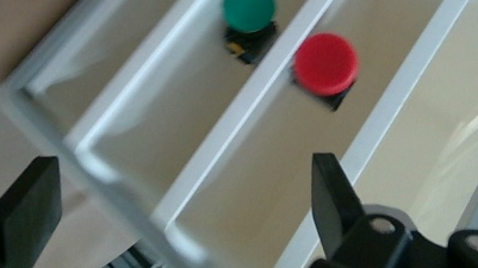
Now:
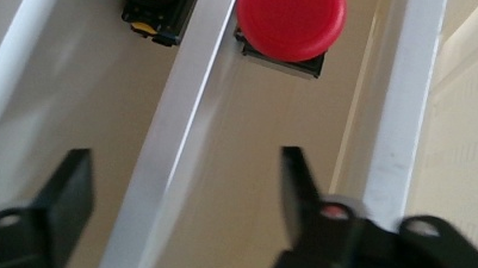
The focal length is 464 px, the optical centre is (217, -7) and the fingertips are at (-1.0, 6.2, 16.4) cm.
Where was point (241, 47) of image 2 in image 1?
[291, 78]
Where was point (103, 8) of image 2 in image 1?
[215, 30]
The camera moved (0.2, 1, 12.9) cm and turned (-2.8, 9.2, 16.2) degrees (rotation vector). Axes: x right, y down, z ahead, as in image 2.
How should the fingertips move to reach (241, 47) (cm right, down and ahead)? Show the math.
Match in image 1: (291, 78)
Lens distortion: small
Corrected for the turn = (291, 78) rotated by (2.8, -9.2, -16.2) degrees = (234, 41)
Parallax in x = 234 - 241 = -7 px, too small to triangulate
Depth ≈ 18.4 cm
Right of the camera = (x - centre x) * depth / focal length = (241 - 217) * 18.4 / 464 = 1.0 cm
Down from the camera = (y - centre y) * depth / focal length = (47 - (-7)) * 18.4 / 464 = 2.1 cm
Offset = (right, down, depth) - fingertips = (1.0, 2.1, 18.4) - (-1.0, 6.2, 16.4) = (2.0, -4.1, 2.0) cm
If I closed now, would that point be between the fingertips? no
